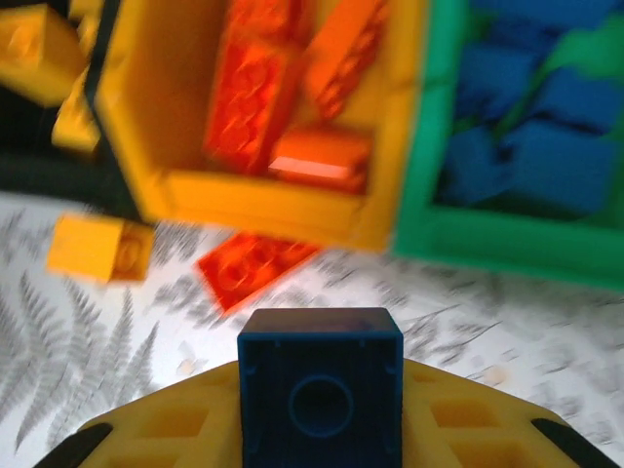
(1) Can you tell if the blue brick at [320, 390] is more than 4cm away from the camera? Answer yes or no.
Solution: Yes
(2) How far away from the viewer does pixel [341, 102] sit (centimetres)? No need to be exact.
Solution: Approximately 20cm
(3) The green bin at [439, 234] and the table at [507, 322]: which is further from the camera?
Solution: The table
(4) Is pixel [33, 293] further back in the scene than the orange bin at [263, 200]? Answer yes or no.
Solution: Yes
